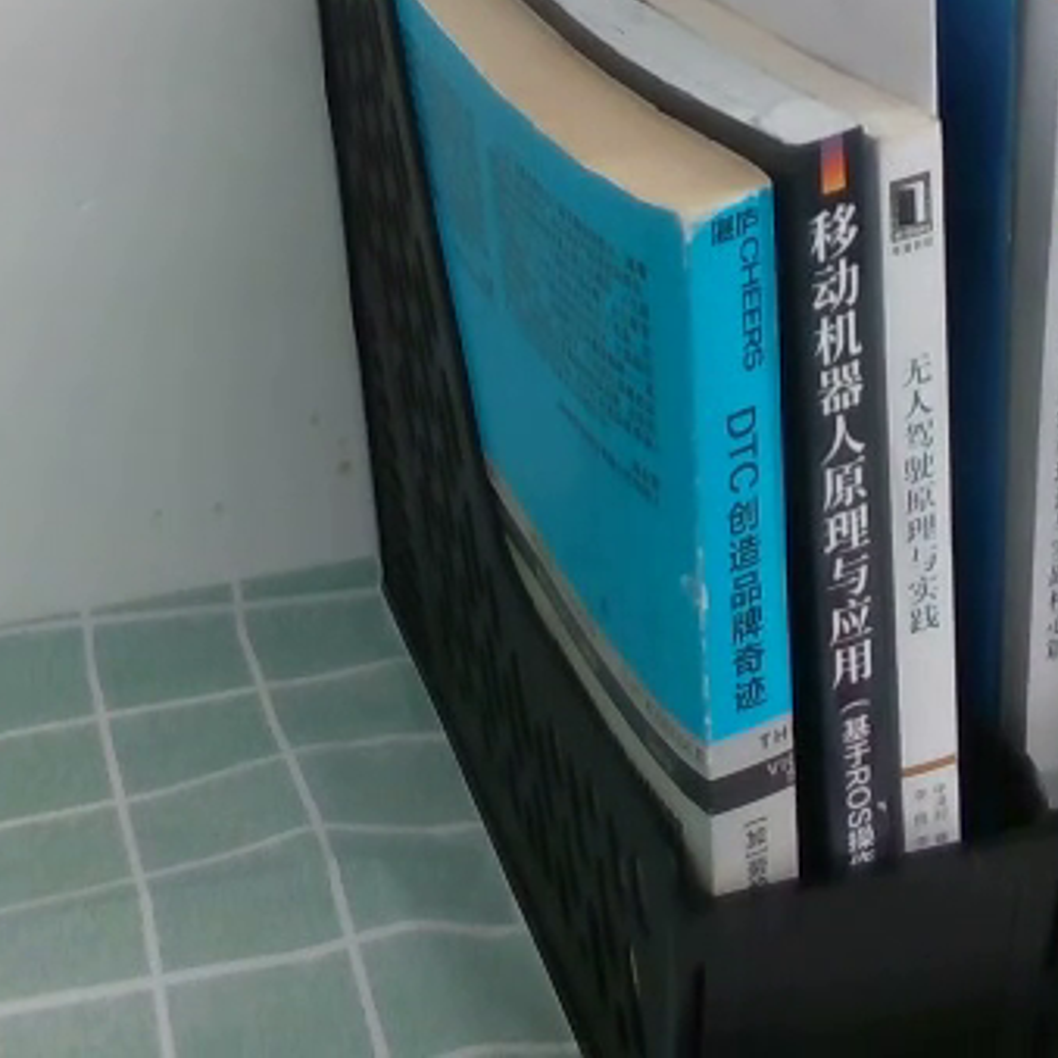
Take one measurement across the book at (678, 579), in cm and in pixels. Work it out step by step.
Real size ~ 17.8 cm
Edges: (573, 52), (740, 887)
Size in pixels = sqrt((740 - 573)**2 + (887 - 52)**2) = 852 px
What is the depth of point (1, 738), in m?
0.62
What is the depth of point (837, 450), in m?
0.35
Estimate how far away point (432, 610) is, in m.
0.61
